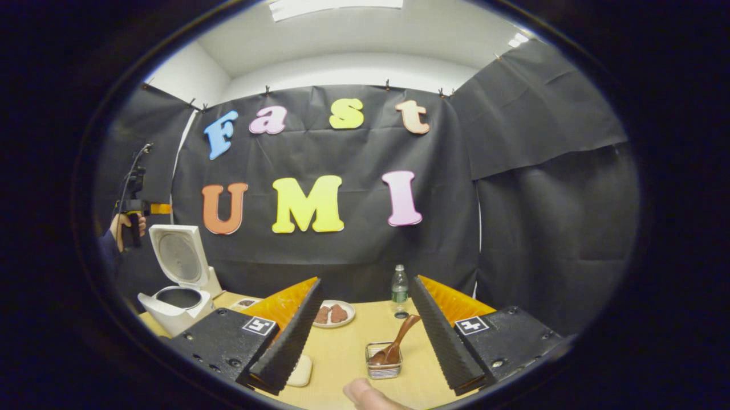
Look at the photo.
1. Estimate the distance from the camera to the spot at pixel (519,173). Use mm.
Relative to the camera, the spot at pixel (519,173) sits at a depth of 624 mm.
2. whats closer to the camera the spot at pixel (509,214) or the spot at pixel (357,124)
Comparing the spot at pixel (509,214) and the spot at pixel (357,124), the smaller distance from the camera belongs to the spot at pixel (509,214).
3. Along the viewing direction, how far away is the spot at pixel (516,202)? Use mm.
The spot at pixel (516,202) is at a depth of 661 mm.
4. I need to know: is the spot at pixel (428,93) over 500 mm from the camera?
yes
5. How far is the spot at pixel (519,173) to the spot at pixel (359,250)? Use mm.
The spot at pixel (519,173) and the spot at pixel (359,250) are 897 mm apart.
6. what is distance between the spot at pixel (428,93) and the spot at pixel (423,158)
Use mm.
The actual distance between the spot at pixel (428,93) and the spot at pixel (423,158) is close to 708 mm.
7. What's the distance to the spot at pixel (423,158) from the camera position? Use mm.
The camera sees the spot at pixel (423,158) at a depth of 940 mm.
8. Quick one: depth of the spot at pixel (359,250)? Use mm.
Looking through the camera, the spot at pixel (359,250) is about 843 mm away.
